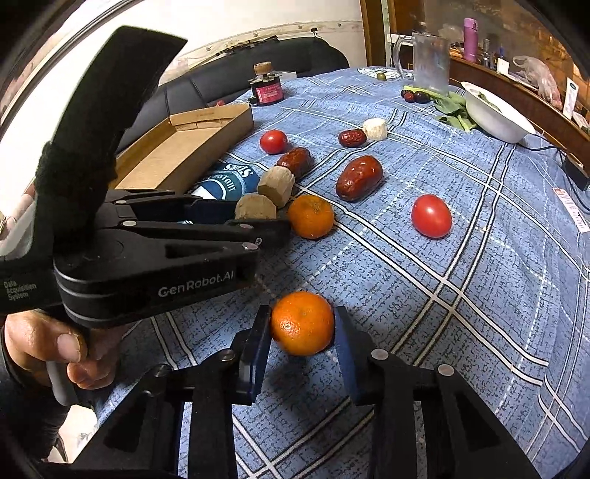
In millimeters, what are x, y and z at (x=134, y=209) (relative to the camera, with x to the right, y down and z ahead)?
(-99, -26, 107)

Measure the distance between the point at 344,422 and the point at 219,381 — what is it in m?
0.076

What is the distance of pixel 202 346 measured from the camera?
12.8 cm

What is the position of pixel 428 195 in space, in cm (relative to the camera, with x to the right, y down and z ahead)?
(9.3, -4.2, 14.3)

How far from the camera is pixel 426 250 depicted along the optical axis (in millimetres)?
147

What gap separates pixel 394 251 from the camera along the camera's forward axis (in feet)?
0.494

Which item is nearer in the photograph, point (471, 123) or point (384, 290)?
point (384, 290)

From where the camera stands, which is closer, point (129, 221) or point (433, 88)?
point (129, 221)

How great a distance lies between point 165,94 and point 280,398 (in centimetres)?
132.4

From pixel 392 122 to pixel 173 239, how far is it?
31.2 centimetres

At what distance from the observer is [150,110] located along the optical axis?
798 millimetres

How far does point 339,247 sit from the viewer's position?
0.521ft

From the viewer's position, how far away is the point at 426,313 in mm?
122

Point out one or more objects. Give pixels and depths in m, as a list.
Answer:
- blue checked desk (461,295): 0.122 m
- tan cylinder (255,207): 0.155 m
- mandarin (302,322): 0.104 m

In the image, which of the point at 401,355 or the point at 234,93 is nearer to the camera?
the point at 401,355

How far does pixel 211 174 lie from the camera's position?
0.247m

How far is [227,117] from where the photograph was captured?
303mm

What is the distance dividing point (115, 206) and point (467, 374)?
0.219m
